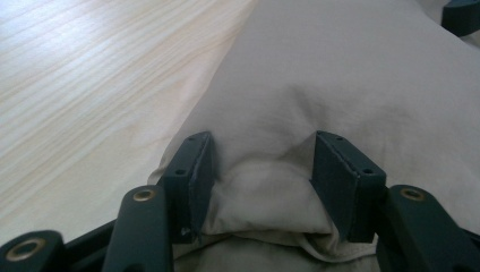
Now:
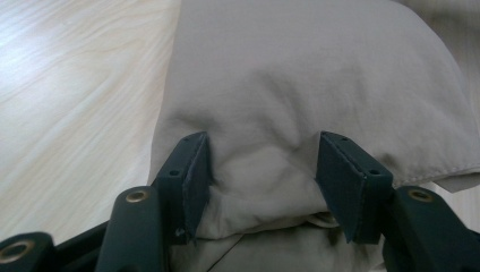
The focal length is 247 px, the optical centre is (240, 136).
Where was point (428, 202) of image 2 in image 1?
on the gripper
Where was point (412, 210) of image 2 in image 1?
on the gripper
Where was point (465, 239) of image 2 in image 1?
on the gripper
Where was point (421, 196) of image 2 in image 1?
on the gripper
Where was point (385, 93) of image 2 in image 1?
out of view
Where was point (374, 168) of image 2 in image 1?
on the gripper
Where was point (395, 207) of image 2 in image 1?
on the gripper
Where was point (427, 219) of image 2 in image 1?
on the gripper
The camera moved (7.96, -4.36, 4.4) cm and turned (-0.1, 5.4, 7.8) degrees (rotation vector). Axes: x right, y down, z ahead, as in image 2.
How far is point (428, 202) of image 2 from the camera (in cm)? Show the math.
Match in image 1: it moves with the camera, so can't triangulate
Estimated depth: about 6.3 cm
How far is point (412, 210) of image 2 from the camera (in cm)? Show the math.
Match in image 1: it moves with the camera, so can't triangulate
Estimated depth: about 6.0 cm
